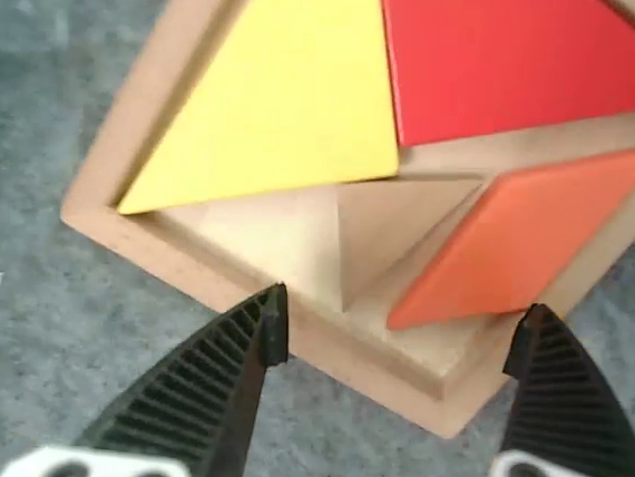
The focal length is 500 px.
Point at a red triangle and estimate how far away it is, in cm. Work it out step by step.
Pixel: (505, 46)
Edges: (390, 51), (627, 22)
Size in the image = √((627 - 390)² + (51 - 22)²) = 239 px
Real size ≈ 5.1 cm
Distance = focal length · real size / size in the image = 500 · 5.1 / 239 = 10.7 cm
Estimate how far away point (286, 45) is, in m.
0.111
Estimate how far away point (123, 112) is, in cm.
11.5
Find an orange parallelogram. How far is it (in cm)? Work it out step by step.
Pixel: (516, 235)
Edges: (479, 198), (558, 272)
Size in the image = √((558 - 479)² + (272 - 198)²) = 108 px
Real size ≈ 2.7 cm
Distance = focal length · real size / size in the image = 500 · 2.7 / 108 = 12.5 cm
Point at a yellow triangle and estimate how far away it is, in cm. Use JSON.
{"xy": [294, 101], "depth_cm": 11.5}
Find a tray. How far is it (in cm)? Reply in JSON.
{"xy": [127, 237], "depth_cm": 12.4}
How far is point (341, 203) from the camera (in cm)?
12.4
